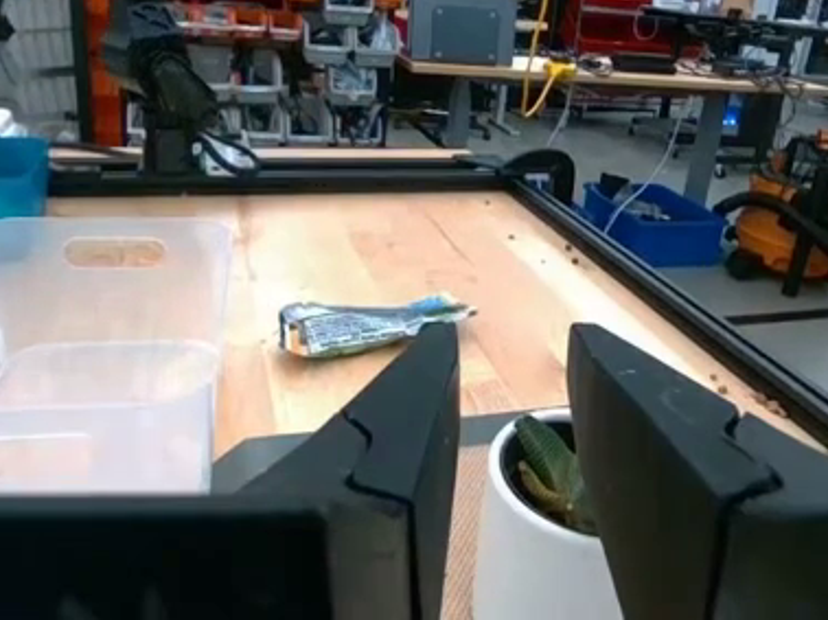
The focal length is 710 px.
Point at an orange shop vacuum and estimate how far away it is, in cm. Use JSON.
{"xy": [805, 202], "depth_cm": 263.1}
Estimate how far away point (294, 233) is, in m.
0.644
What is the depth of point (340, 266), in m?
0.585
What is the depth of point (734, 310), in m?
2.548
